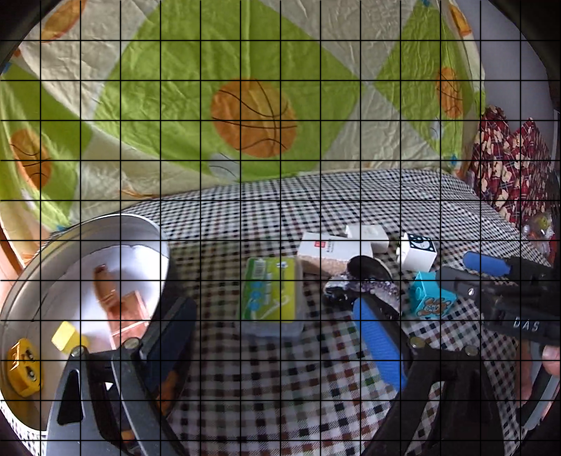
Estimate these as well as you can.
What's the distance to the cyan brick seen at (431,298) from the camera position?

144 mm.

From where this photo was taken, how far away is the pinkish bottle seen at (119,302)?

Estimated at 158 mm.

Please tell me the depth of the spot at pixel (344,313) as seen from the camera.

It's roughly 176 mm from the lens.

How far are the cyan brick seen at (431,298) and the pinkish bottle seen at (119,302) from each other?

284 mm or so.

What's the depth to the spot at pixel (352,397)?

Somewhere near 115 mm.

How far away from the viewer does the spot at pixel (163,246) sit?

Approximately 207 mm.

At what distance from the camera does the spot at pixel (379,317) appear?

83 mm from the camera.

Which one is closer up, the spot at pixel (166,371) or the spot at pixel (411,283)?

The spot at pixel (166,371) is nearer.

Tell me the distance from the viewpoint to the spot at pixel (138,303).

158 mm from the camera.

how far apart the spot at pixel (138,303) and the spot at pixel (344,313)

About 185 mm, straight-line.

